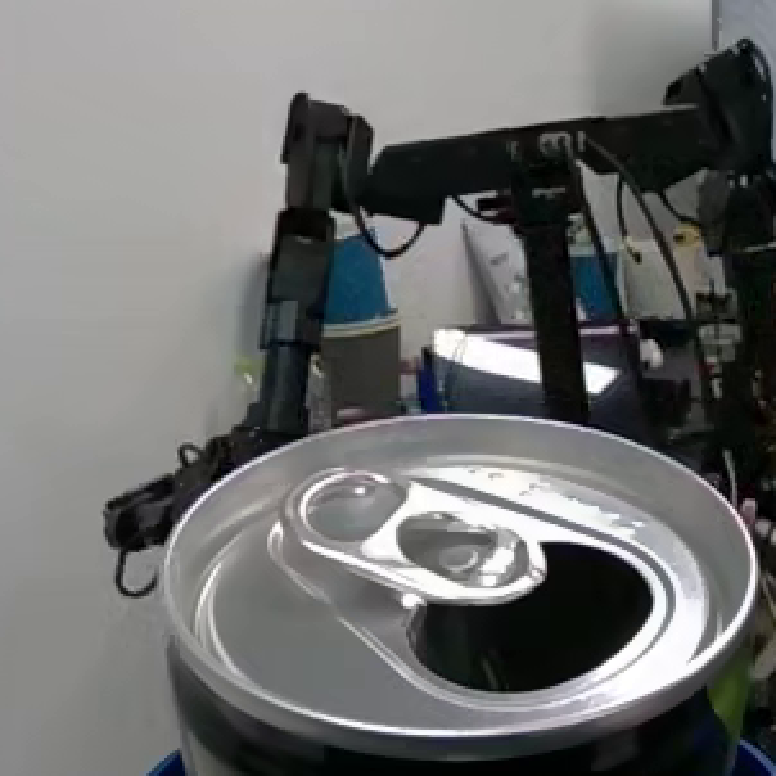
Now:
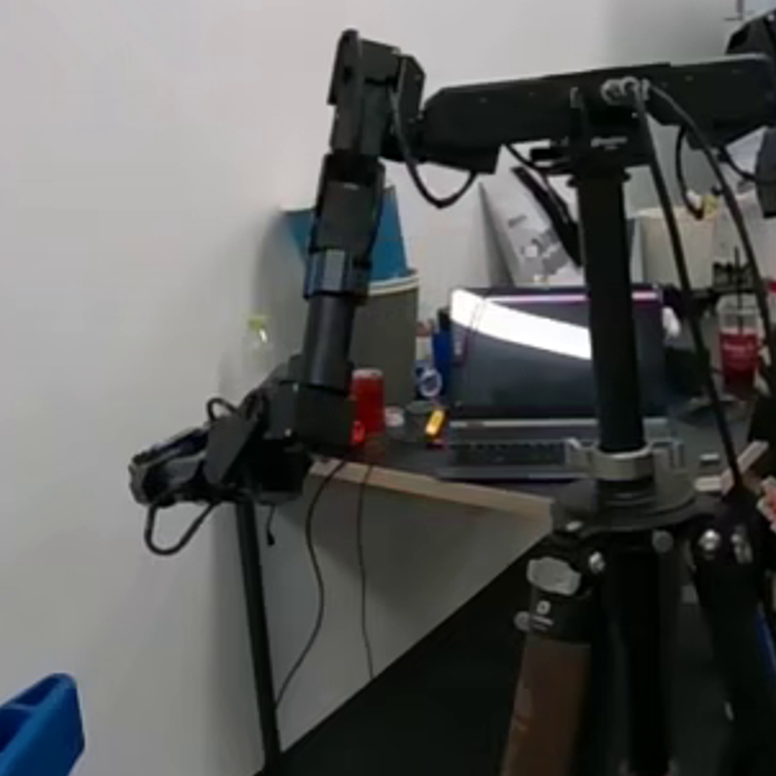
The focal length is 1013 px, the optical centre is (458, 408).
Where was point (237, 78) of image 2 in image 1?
[217, 128]
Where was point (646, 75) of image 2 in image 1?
[581, 128]
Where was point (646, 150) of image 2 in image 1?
[581, 199]
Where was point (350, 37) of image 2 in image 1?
[301, 98]
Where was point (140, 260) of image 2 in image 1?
[124, 308]
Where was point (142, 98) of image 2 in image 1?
[124, 151]
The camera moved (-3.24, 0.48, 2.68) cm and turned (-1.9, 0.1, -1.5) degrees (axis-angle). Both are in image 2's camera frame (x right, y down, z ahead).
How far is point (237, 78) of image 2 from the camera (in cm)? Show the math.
In image 1: (217, 128)
Lens distortion: small
With the camera's turn undone = (217, 128) rotated by (1.9, -0.1, 1.5) degrees = (221, 85)
Parallax in x = 221 − 237 = -16 px
Pixels from centre = 221 − 458 = -237 px
Depth = (focal length × move right − pixels from centre × move ahead) / parallax = (1013 × (-3.24) − (-237) × 2.68) / (-16) = (-3282.12 − (-635.16)) / (-16) = -2646.96 / (-16) = 165.4 cm
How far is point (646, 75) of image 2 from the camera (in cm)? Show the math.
In image 1: (581, 128)
Lens distortion: small
With the camera's turn undone = (581, 128) rotated by (1.9, -0.1, 1.5) degrees = (588, 95)
Parallax in x = 588 − 646 = -58 px
Pixels from centre = 588 − 458 = 130 px
Depth = (focal length × move right − pixels from centre × move ahead) / parallax = (1013 × (-3.24) − 130 × 2.68) / (-58) = (-3282.12 − 348.4) / (-58) = -3630.52 / (-58) = 62.6 cm
